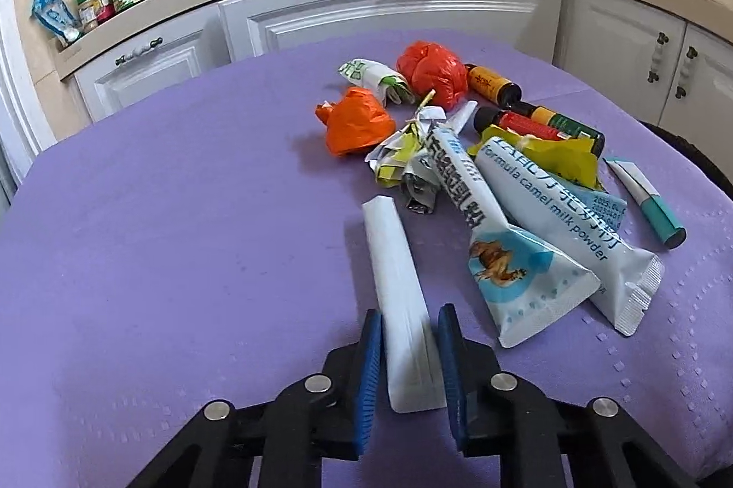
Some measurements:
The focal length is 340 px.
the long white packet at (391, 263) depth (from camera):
5.1 inches
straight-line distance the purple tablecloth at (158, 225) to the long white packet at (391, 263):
6.1 inches
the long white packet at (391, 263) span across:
0.7 inches
